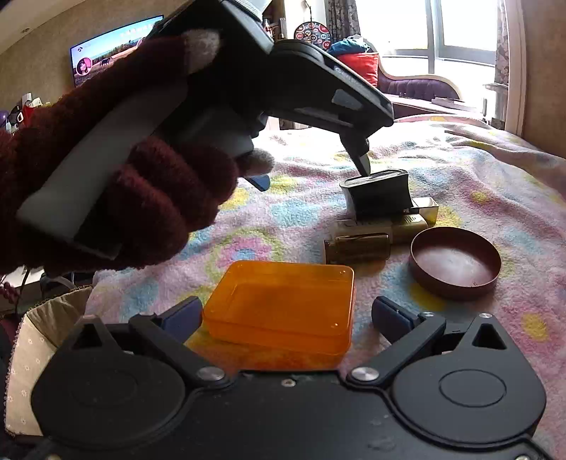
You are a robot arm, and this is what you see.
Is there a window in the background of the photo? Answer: Yes, there is.
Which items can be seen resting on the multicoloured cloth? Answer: The cloth holds a translucent orange rectangular object, a round dark red shallow object, a small black container and some small shiny box-like items.
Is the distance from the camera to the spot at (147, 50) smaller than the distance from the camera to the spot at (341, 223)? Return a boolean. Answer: true
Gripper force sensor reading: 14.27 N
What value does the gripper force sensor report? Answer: The gripper force sensor reports 14.27 N.
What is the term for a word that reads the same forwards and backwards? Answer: Such a word is called a palindrome.
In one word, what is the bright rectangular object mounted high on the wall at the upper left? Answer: Television
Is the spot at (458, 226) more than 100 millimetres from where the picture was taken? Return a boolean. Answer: true
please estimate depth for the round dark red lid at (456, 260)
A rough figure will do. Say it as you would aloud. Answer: one hundred seventy-four millimetres
